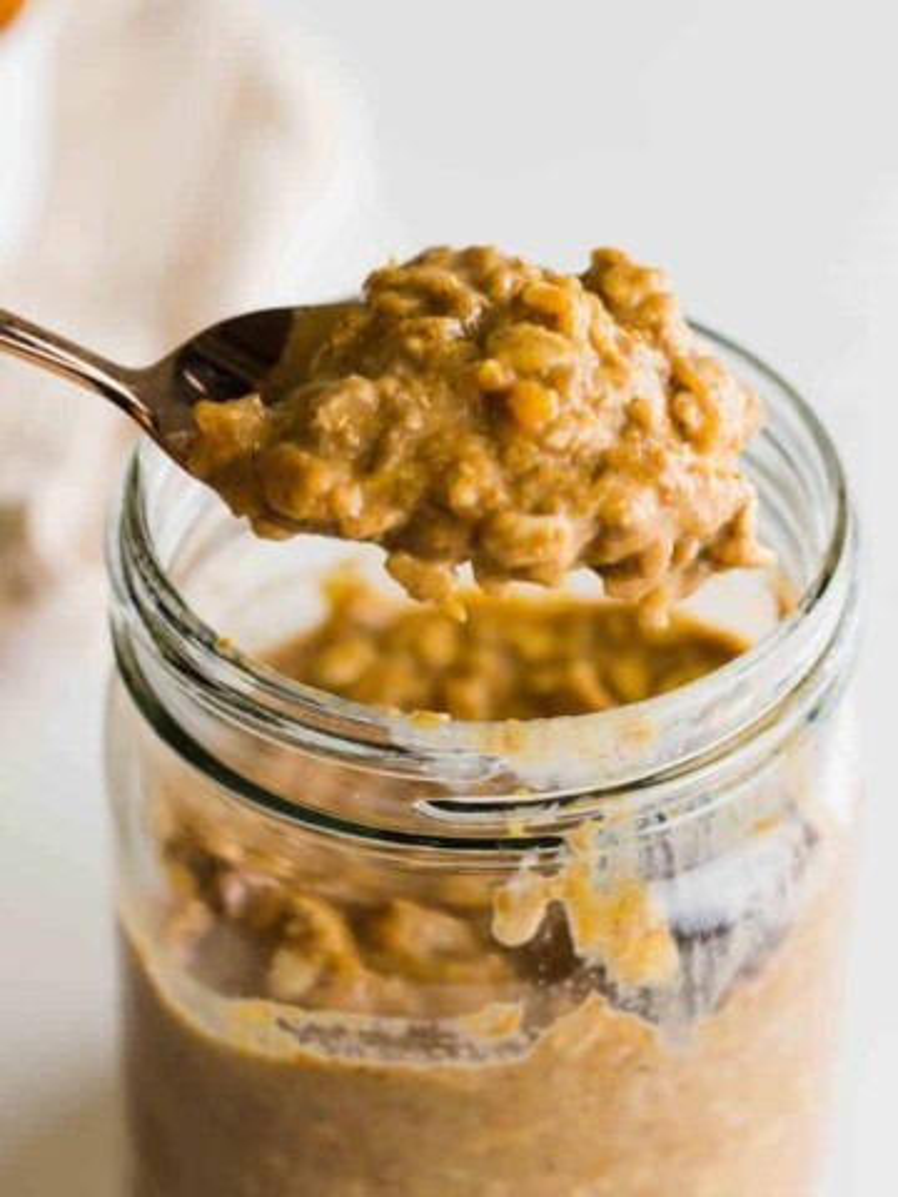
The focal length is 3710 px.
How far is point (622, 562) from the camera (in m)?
0.384
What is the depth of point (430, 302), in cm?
38.4
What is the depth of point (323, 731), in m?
0.387
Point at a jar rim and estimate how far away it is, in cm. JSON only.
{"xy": [467, 736], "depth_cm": 38.4}
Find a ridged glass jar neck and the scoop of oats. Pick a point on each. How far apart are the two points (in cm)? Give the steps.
Ridged glass jar neck: at (475, 754), depth ≈ 38.4 cm
Scoop of oats: at (505, 432), depth ≈ 37.4 cm
Difference across the image ≈ 3.3 cm
Depth difference = 38.4 − 37.4 = 1.0 cm
Straight-line distance = √(difference across the image² + depth difference²) = √(3.3² + 1.0²) = 3.4 cm
